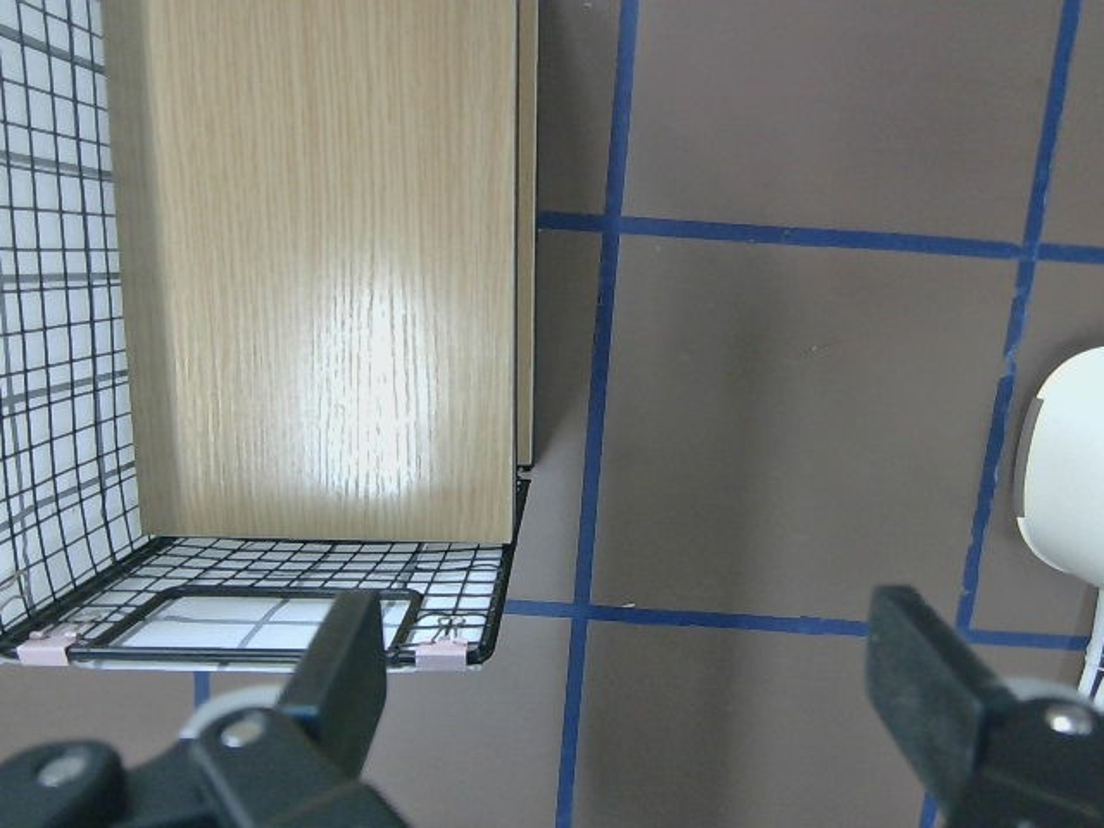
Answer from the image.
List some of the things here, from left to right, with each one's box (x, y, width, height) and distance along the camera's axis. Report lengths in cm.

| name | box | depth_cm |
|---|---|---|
| black wire basket | [0, 0, 514, 669] | 40.6 |
| wooden board | [105, 0, 413, 542] | 38.9 |
| wooden board | [516, 0, 22, 466] | 39.7 |
| white round object | [1016, 348, 88, 240] | 45.0 |

